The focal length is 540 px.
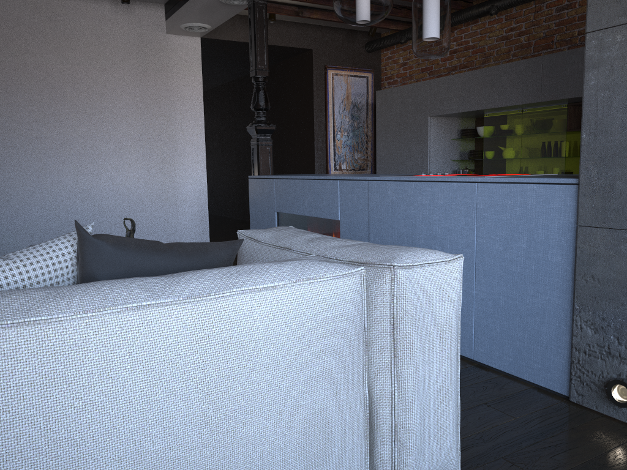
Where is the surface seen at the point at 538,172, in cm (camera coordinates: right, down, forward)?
(213, -62, 514)

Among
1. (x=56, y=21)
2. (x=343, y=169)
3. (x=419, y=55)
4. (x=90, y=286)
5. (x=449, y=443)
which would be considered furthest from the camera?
(x=343, y=169)

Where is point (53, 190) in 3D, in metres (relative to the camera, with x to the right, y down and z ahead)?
(-2.72, -0.50, 5.68)

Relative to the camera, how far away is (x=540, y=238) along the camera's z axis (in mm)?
2113

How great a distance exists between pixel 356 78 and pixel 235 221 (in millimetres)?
3281

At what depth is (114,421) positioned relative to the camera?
1047 millimetres

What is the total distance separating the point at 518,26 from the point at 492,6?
36 centimetres

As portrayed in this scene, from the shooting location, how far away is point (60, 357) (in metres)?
1.01

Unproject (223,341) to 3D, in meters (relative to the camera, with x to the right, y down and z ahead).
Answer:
(-0.19, 0.22, 1.17)

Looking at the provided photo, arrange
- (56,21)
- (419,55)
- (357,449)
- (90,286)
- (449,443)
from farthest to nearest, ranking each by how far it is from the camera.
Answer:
(56,21)
(419,55)
(449,443)
(357,449)
(90,286)

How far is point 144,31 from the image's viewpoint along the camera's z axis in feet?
19.6

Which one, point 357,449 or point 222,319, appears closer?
point 222,319

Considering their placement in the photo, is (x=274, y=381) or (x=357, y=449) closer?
(x=274, y=381)

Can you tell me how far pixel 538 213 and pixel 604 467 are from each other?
928mm

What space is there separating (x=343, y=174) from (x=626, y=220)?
235 centimetres

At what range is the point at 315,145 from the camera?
7.21 metres

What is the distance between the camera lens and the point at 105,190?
233 inches

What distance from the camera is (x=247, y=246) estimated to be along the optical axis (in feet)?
6.95

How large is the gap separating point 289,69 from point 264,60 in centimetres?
307

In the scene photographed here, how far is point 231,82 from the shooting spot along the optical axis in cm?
945

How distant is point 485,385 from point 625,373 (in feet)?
1.76

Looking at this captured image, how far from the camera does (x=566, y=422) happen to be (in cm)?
189

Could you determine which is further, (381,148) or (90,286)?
(381,148)
